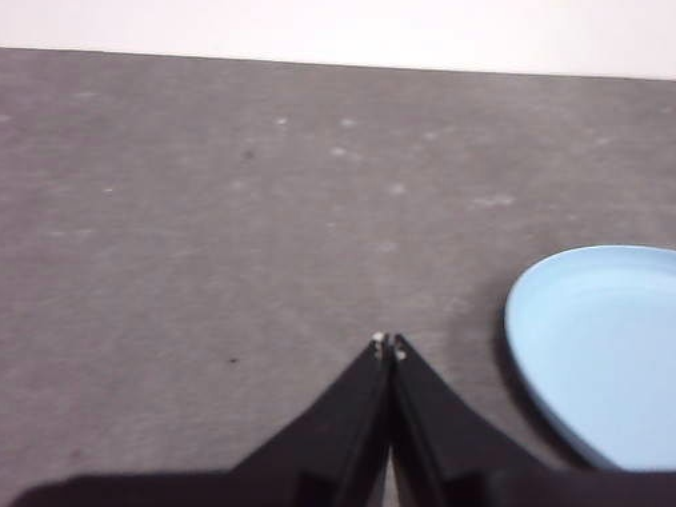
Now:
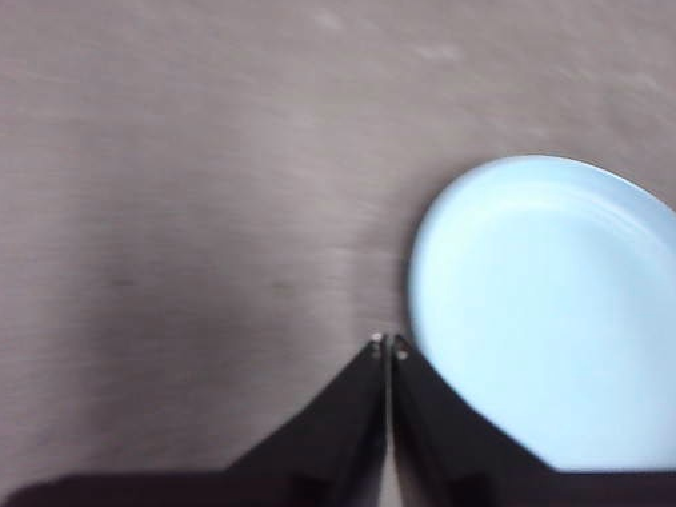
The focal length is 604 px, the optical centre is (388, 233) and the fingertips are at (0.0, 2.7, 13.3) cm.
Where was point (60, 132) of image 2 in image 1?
[182, 264]
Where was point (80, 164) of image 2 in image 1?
[199, 283]
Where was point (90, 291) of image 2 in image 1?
[204, 366]
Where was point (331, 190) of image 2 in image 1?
[417, 291]
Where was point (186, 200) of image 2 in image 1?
[288, 302]
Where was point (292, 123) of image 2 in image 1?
[374, 249]
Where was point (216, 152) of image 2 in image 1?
[312, 271]
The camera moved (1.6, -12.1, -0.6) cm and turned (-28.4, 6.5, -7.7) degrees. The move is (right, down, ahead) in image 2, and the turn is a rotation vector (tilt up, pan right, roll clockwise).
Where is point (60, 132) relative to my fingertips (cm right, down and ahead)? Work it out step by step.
Match in image 1: (182, 264)
Lens distortion: small
With the camera's turn undone = (182, 264) rotated by (28.4, -6.5, 7.7) degrees = (90, -101)
Disparity in y = -101 − 132 = -233 px
Pixels from centre = -101 − 233 = -334 px
Depth = (focal length × move down − pixels from centre × move ahead) ÷ disparity = (604 × (-12.1) − (-334) × (-0.6)) ÷ (-233) = (-7308.4 − 200.4) ÷ (-233) = -7508.8 ÷ (-233) = 32.2 cm
Right of the camera = (x − centre x) × depth ÷ focal length = (60 − 388) × 32.2 ÷ 604 = -17.5 cm
Down from the camera = (y − centre y) × depth ÷ focal length = (132 − 233) × 32.2 ÷ 604 = -5.4 cm
From the fingertips = (right, down, depth) − fingertips = (-17.5, -5.4, 32.2) − (0.0, 2.7, 13.3) = (-17.5, -8.1, 18.9) cm
Is that point where the fingertips would close? no
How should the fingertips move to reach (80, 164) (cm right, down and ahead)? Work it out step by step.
Match in image 1: (199, 283)
Lens distortion: small
With the camera's turn undone = (199, 283) rotated by (28.4, -6.5, 7.7) degrees = (112, -73)
Disparity in y = -73 − 164 = -237 px
Pixels from centre = -73 − 233 = -306 px
Depth = (focal length × move down − pixels from centre × move ahead) ÷ disparity = (604 × (-12.1) − (-306) × (-0.6)) ÷ (-237) = (-7308.4 − 183.6) ÷ (-237) = -7492 ÷ (-237) = 31.6 cm
Right of the camera = (x − centre x) × depth ÷ focal length = (80 − 388) × 31.6 ÷ 604 = -16.1 cm
Down from the camera = (y − centre y) × depth ÷ focal length = (164 − 233) × 31.6 ÷ 604 = -3.6 cm
From the fingertips = (right, down, depth) − fingertips = (-16.1, -3.6, 31.6) − (0.0, 2.7, 13.3) = (-16.1, -6.3, 18.3) cm
Is that point where the fingertips would close? no
